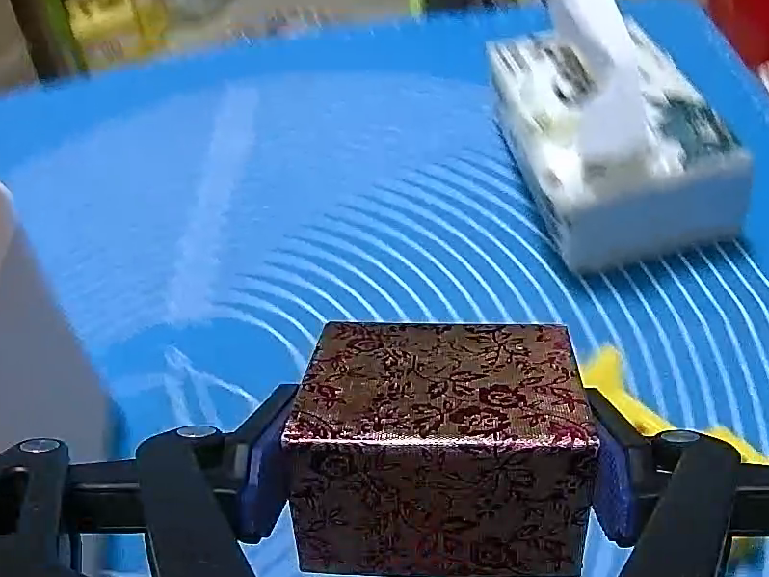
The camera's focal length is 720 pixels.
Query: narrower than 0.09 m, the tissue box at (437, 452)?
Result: Yes
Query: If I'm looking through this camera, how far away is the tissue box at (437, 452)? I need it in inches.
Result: 4.2
